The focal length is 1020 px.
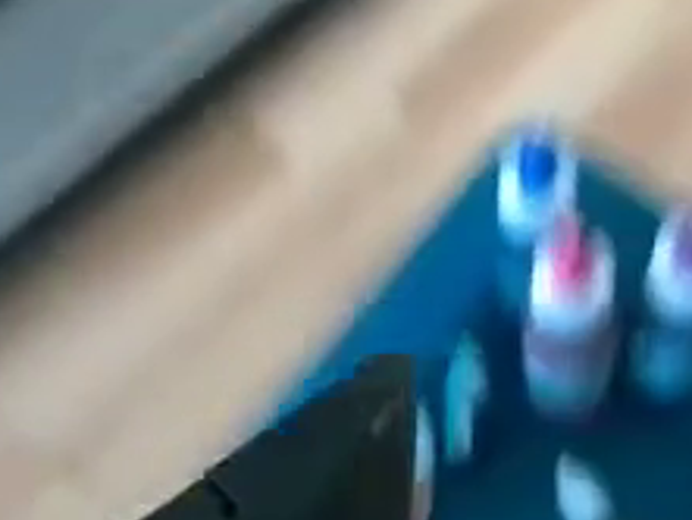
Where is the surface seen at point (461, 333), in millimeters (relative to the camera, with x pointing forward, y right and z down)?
(448, 53, 32)

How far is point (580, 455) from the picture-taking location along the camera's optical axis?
41.8cm

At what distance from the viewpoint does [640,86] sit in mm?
512

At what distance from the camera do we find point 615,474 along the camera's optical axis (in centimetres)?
41.2

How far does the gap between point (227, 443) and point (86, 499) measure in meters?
0.061

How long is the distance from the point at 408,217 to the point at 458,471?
130 mm

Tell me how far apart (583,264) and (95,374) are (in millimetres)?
229

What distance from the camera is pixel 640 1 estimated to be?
54.1 cm

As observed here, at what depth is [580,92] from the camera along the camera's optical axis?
516 millimetres

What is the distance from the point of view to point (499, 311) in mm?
453

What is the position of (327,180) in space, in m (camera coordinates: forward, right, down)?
(0.512, -0.007, -0.040)

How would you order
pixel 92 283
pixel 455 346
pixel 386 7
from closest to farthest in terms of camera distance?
pixel 455 346 → pixel 92 283 → pixel 386 7

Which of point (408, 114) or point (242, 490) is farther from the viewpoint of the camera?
point (408, 114)

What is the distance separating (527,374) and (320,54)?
8.69 inches

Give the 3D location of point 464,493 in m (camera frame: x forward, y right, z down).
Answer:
(0.420, 0.050, 0.096)

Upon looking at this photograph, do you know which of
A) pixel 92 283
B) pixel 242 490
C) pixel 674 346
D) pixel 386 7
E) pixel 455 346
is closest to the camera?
pixel 242 490

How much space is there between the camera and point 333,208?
0.502 meters

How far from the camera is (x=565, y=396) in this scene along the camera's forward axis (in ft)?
1.357

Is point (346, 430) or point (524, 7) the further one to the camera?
point (524, 7)

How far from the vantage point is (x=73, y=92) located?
5.389 ft

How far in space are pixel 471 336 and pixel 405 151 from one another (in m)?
0.113

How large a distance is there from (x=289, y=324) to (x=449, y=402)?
8.6 centimetres
